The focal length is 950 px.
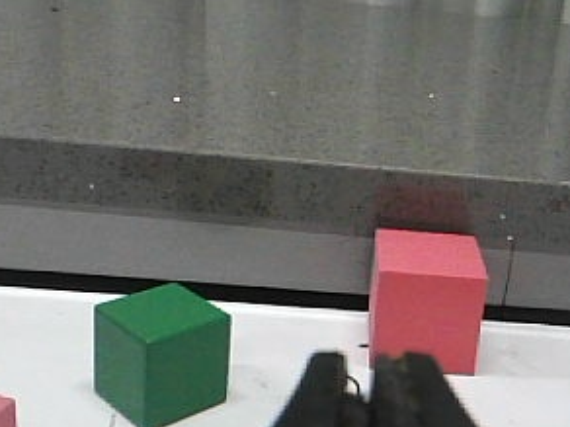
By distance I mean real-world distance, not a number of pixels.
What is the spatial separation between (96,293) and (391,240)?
18.4cm

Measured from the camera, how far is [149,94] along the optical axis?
673 mm

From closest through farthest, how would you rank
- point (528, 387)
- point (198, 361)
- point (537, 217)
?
1. point (198, 361)
2. point (528, 387)
3. point (537, 217)

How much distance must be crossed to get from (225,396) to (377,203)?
0.497 ft

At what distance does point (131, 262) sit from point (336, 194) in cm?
13.4

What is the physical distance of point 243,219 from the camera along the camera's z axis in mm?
578

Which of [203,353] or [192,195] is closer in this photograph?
[203,353]

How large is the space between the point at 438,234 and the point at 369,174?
0.176ft

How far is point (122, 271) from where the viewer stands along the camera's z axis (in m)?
0.601

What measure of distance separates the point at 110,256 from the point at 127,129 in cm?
7.8

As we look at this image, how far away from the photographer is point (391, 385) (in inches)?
4.40

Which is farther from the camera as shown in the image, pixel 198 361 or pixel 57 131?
pixel 57 131

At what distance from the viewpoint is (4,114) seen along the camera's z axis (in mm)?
605

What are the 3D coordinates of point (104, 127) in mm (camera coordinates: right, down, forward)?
(-108, -52, 594)

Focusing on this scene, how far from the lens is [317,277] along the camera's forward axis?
1.943 feet

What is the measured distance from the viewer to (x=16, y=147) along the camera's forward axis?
57.0 cm

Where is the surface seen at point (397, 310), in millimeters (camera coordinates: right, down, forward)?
(60, 52, 511)

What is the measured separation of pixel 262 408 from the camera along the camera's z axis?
0.485 meters

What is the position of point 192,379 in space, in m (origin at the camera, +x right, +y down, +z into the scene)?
(-0.044, 0.080, 0.468)

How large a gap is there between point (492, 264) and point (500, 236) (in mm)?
19

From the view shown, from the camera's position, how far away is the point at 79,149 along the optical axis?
56.8cm

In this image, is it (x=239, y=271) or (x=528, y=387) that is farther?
(x=239, y=271)

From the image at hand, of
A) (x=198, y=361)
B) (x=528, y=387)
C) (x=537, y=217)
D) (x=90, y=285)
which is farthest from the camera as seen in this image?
(x=90, y=285)
